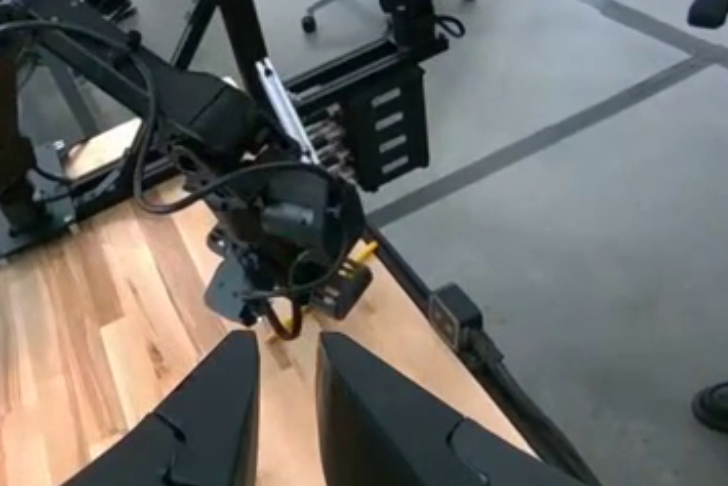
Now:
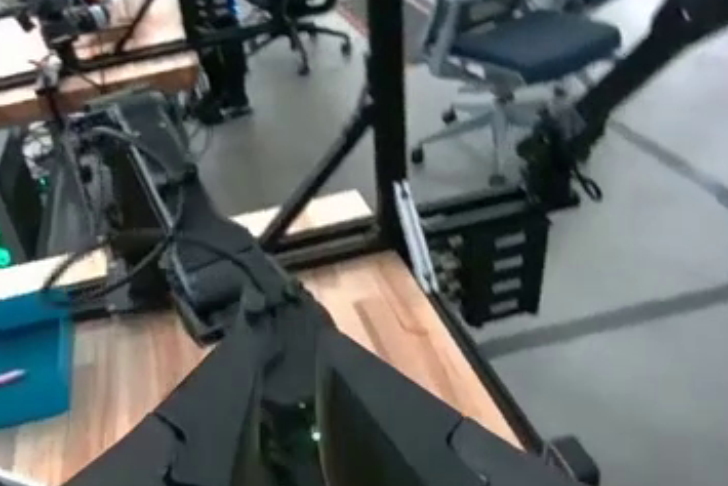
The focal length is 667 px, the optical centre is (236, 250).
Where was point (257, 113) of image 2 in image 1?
[141, 12]
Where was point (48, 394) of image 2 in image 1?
out of view
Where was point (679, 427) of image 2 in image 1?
[589, 241]
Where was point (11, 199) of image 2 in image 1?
out of view
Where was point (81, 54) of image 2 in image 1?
out of view
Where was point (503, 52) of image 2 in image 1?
out of view
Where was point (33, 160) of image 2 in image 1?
out of view
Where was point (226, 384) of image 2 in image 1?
on the gripper
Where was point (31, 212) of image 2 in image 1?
out of view
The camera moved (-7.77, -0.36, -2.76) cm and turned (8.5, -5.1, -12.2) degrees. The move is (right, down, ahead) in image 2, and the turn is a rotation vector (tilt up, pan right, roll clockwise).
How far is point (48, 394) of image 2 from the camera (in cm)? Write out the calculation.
Same point in image 1: out of view, so can't triangulate
Depth by eye: about 81.4 cm
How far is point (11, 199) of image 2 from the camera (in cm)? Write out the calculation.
Same point in image 1: out of view, so can't triangulate
Depth by eye: about 215.5 cm
